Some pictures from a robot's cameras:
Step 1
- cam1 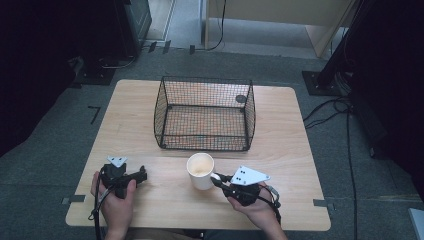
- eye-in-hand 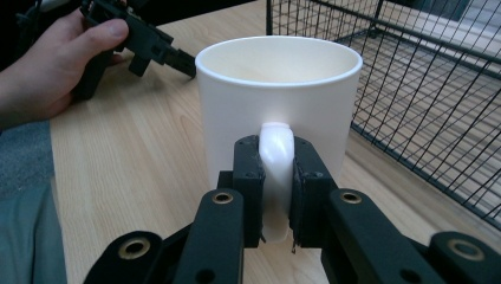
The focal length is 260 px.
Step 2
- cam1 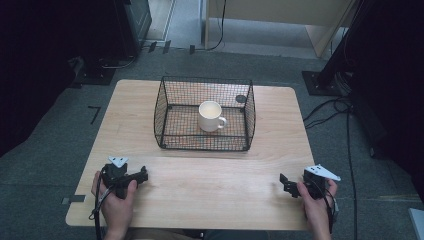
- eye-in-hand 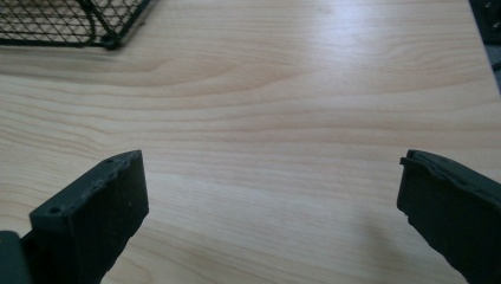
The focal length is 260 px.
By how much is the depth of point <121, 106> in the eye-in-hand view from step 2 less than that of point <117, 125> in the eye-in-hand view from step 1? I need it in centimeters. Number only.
11.1
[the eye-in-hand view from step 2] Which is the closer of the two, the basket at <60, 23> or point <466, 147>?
point <466, 147>
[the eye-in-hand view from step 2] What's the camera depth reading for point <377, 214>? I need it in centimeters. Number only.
11.1
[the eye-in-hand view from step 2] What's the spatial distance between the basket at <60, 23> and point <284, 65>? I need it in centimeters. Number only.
20.8
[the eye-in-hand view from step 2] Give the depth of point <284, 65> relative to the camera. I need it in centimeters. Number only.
16.5
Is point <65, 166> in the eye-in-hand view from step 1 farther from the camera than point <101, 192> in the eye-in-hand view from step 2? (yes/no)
yes
